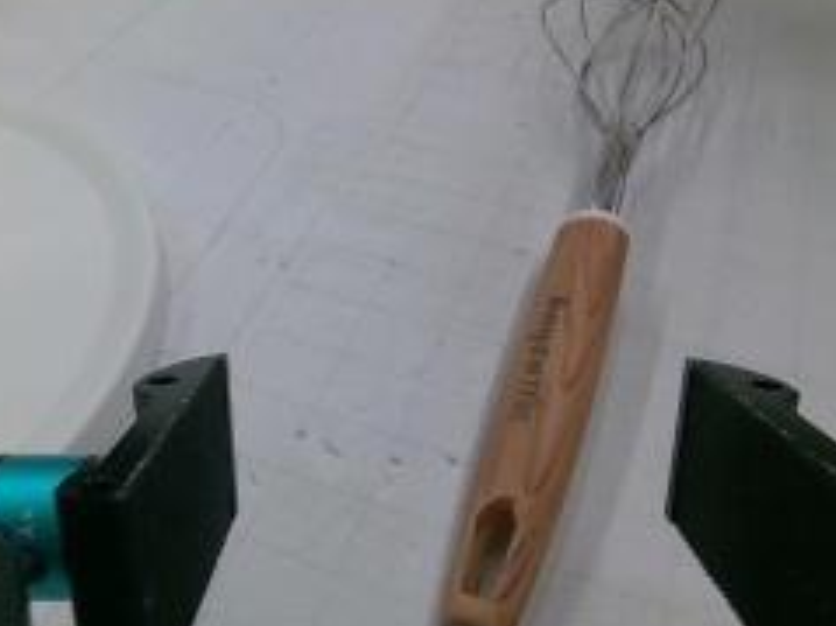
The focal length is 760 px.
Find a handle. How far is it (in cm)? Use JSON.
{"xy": [547, 382], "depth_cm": 18.1}
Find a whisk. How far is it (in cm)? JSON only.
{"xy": [624, 22], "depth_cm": 33.7}
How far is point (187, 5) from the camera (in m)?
0.34
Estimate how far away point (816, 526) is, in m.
0.08
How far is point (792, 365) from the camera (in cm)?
21.3
